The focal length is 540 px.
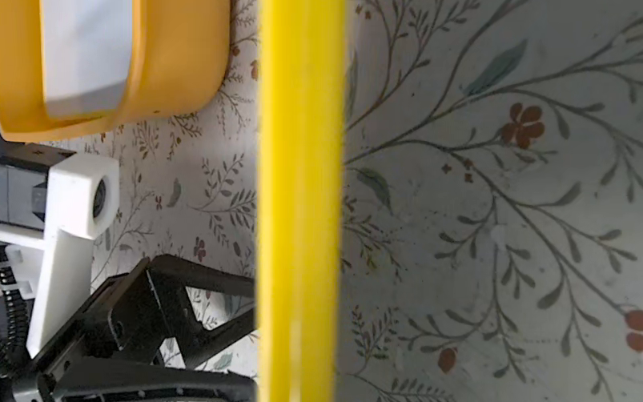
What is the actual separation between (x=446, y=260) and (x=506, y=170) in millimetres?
44

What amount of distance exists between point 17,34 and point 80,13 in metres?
0.118

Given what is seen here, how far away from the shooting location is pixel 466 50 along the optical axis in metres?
0.216

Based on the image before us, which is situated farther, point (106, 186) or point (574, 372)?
point (106, 186)

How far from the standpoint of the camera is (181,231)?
0.397m

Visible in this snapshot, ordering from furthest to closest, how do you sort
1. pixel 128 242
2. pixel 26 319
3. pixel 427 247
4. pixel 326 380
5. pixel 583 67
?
pixel 128 242
pixel 26 319
pixel 427 247
pixel 583 67
pixel 326 380

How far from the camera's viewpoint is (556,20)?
0.191 metres

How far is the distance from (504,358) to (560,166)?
71mm

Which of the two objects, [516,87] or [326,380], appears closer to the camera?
[326,380]

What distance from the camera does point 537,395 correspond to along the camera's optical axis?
0.202m

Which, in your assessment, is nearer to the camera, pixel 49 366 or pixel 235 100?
pixel 49 366

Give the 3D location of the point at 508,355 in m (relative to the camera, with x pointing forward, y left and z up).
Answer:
(0.209, -0.070, -0.054)

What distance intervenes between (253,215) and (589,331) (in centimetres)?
19.6

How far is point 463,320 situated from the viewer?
22.3 cm

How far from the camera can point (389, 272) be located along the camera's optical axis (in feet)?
0.821

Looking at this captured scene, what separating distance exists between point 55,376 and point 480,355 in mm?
182

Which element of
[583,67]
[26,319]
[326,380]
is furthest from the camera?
[26,319]

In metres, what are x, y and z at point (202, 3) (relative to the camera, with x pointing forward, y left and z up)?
(0.300, 0.068, 0.103)

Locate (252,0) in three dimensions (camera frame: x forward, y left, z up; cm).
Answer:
(31.7, 4.2, 11.0)

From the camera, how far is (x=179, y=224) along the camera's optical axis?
0.399 m

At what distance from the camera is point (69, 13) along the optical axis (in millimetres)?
463

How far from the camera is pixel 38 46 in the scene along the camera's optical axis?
0.522 metres

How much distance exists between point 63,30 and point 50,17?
0.042 m
